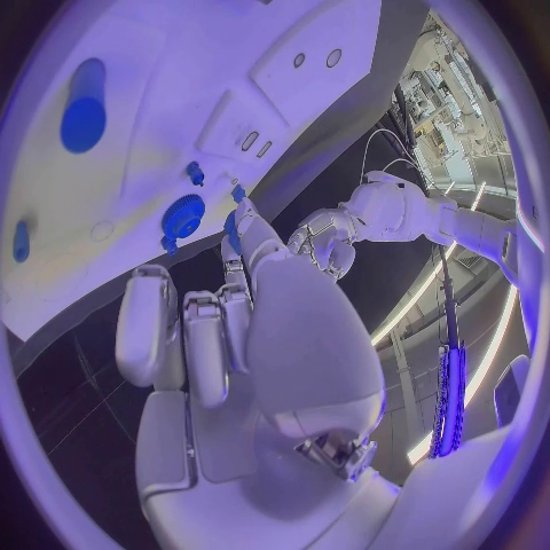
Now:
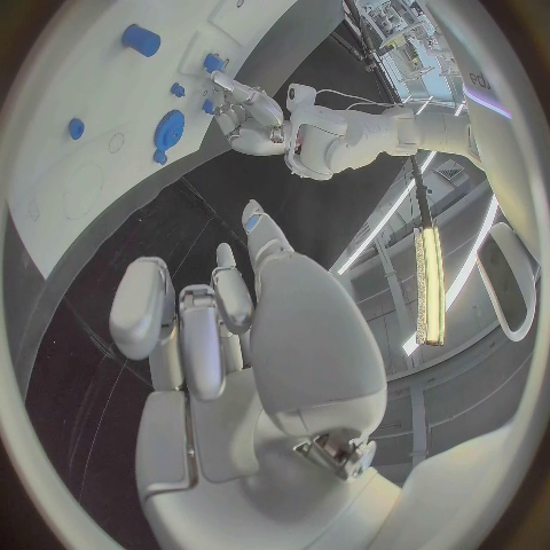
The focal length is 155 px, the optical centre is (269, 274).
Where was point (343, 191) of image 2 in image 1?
[366, 287]
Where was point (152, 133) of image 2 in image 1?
[159, 218]
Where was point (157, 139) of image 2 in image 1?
[166, 225]
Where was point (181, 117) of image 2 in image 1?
[200, 204]
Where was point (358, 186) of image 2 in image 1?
[382, 282]
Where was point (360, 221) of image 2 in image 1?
[379, 318]
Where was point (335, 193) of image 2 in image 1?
[358, 287]
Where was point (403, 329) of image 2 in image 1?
[411, 430]
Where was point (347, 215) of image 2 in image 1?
[367, 312]
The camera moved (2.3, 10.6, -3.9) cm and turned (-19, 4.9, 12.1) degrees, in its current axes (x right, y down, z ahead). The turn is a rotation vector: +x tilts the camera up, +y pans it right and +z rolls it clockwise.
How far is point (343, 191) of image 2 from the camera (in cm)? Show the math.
Same point in image 1: (366, 287)
Lens distortion: too large to triangulate
Depth ~ 105.8 cm
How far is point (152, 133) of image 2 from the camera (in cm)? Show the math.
Same point in image 1: (159, 218)
Lens distortion: too large to triangulate
Depth ~ 15.9 cm
